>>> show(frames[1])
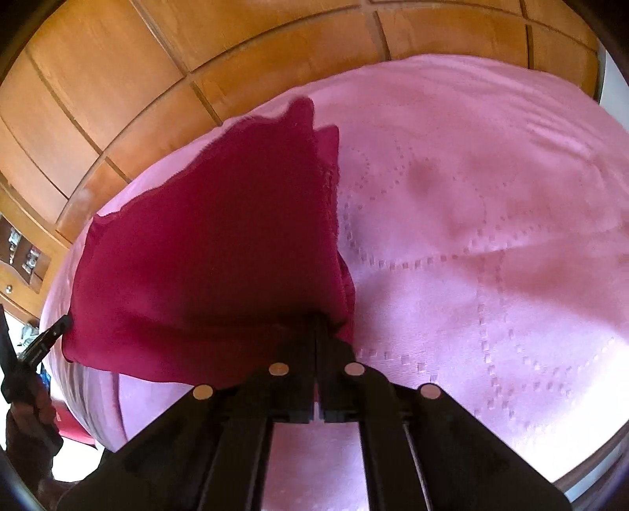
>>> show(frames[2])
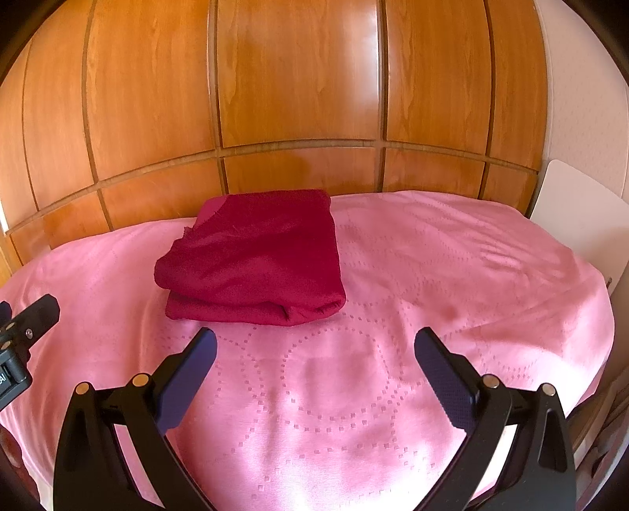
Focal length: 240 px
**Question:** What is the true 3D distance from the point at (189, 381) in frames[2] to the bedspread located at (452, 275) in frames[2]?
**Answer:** I'd say 37 centimetres.

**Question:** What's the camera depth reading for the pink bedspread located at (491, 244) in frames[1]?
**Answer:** About 12 centimetres.

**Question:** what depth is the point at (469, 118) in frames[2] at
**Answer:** Maybe 52 centimetres.

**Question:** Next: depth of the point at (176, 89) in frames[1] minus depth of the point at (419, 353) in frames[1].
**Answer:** Estimated 26 centimetres.

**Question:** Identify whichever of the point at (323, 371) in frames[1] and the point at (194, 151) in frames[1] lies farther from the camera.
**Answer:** The point at (194, 151) in frames[1] is further away.

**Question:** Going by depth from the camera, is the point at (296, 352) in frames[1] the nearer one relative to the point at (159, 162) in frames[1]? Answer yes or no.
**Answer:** Yes.

